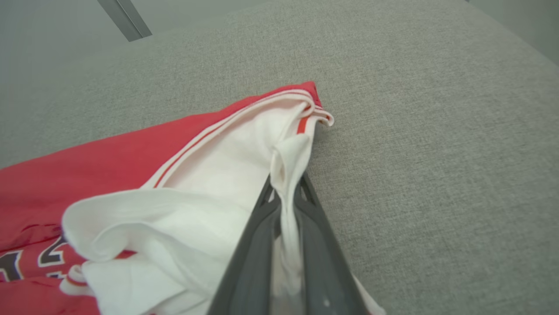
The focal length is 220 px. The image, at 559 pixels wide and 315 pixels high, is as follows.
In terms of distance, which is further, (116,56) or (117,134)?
(116,56)

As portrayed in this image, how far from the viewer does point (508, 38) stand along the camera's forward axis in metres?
0.18

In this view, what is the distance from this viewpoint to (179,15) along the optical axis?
577mm

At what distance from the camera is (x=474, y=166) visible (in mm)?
125

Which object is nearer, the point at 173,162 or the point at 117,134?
the point at 173,162

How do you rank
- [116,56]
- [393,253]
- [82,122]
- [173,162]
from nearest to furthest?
[393,253] < [173,162] < [82,122] < [116,56]

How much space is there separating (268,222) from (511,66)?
0.23 m

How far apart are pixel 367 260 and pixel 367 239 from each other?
0.01m

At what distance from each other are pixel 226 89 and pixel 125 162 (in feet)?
0.33

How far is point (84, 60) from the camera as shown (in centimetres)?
29.6

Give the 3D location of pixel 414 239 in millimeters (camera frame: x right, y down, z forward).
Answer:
(71, 43, 111)

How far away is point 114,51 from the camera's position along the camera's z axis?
0.29 metres

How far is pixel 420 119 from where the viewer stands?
14.8cm

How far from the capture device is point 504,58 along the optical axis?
0.558 ft

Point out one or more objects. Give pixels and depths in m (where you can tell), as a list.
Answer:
- white fabric (284, 162)
- garment (131, 148): 0.165 m

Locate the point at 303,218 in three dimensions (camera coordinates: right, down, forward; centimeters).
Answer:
(0.8, 2.1, 7.3)

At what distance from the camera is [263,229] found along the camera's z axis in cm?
7.1
